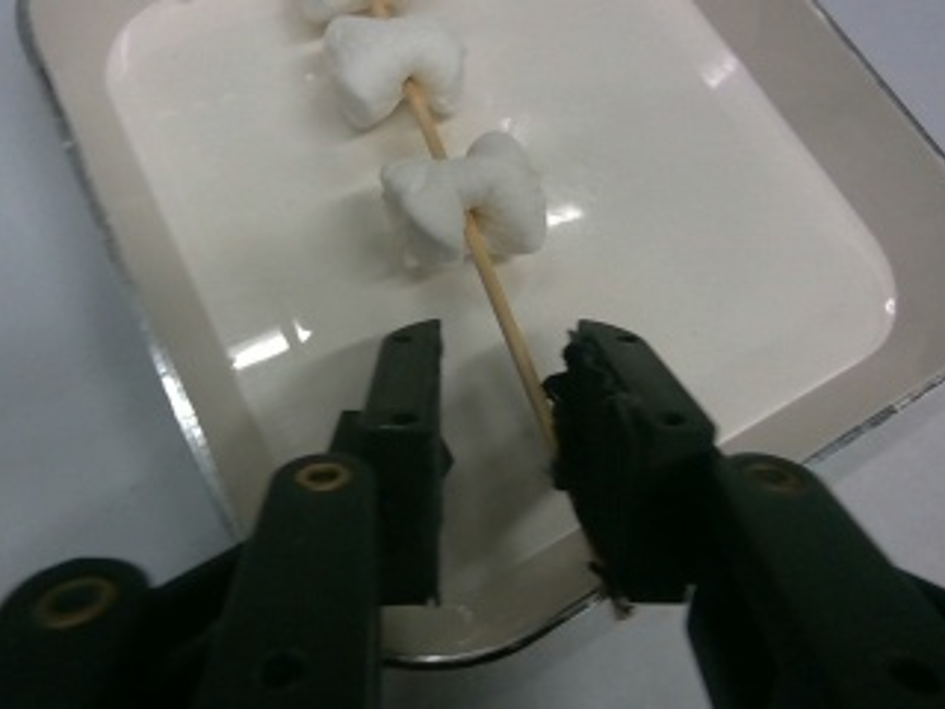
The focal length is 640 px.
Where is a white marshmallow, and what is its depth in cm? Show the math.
Position in the image: (382, 51)
Endpoints: (332, 73), (462, 73)
Apparent size = 462 − 332 = 130 px
Actual size ≈ 2.6 cm
Depth = focal length × actual size ÷ apparent size = 640 × 2.6 ÷ 130 = 12.8 cm
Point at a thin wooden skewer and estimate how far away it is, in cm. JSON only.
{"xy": [414, 98], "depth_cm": 12.7}
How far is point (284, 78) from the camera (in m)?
0.133
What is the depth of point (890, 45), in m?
0.165
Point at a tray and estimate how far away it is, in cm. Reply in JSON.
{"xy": [772, 228], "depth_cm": 13.8}
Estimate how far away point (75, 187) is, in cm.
12.1
